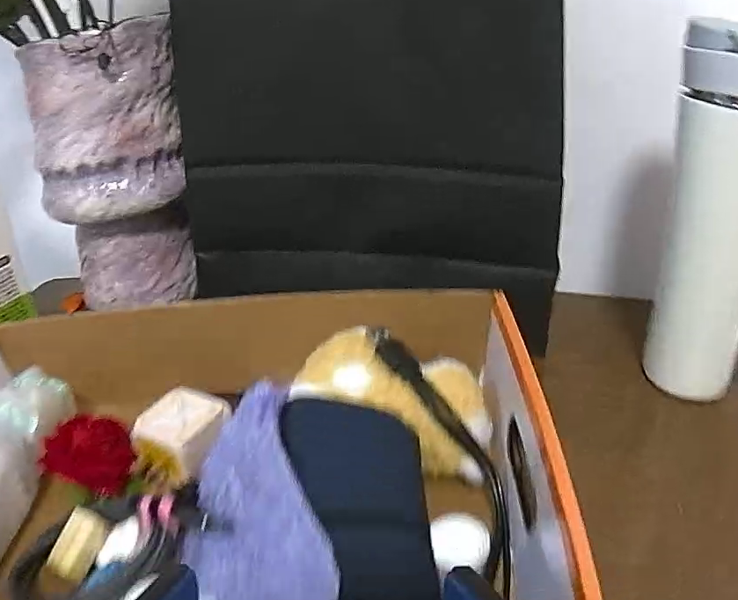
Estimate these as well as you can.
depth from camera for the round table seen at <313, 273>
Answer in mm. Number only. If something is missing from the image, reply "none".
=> none
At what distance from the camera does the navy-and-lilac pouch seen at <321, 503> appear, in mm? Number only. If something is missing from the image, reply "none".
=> 242
